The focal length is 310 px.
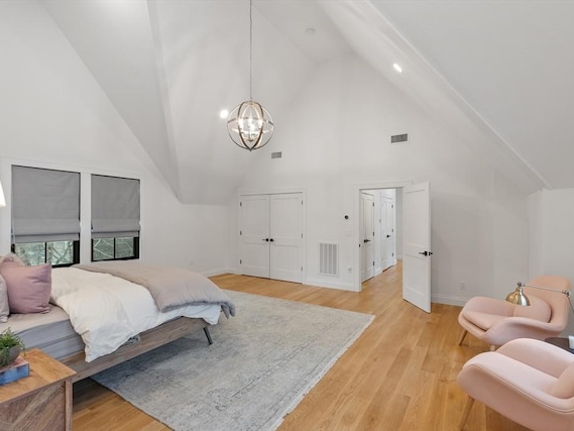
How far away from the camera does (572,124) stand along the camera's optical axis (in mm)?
2322

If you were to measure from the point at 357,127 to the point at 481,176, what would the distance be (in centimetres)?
217

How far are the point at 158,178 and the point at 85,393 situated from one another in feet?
13.4

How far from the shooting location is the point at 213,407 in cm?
229

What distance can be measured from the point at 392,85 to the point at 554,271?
11.6 feet

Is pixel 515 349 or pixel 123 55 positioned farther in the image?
pixel 123 55

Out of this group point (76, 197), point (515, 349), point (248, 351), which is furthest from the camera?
point (76, 197)

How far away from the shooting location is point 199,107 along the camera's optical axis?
4.86m

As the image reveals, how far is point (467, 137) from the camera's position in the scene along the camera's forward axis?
3.83 metres

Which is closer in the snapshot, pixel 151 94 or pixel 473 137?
pixel 473 137

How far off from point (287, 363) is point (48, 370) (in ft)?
6.16

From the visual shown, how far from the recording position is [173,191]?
6.14 m

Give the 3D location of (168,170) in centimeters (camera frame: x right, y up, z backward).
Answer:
(-216, 83, -564)

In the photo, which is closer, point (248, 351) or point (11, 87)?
point (248, 351)

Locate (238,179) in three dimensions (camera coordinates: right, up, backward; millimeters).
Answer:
(-1108, 829, -7053)

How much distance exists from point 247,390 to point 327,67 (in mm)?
5561

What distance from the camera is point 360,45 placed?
14.1 ft

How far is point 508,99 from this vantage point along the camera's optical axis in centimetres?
226

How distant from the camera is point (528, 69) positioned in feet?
6.58

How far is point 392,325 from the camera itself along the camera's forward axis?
398cm

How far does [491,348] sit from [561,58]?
269cm

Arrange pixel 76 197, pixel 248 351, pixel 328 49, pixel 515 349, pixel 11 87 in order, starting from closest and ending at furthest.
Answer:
pixel 515 349, pixel 248 351, pixel 11 87, pixel 76 197, pixel 328 49

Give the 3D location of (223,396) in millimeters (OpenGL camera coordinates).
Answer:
(-499, -1418, -2421)
